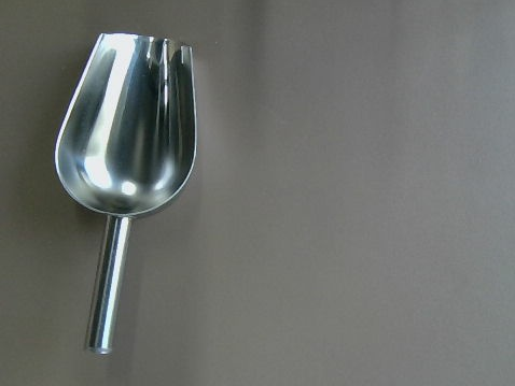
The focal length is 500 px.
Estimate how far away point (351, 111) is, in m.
0.396
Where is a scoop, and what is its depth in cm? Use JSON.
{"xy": [124, 160], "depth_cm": 35.7}
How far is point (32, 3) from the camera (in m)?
0.389
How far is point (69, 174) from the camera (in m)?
0.344
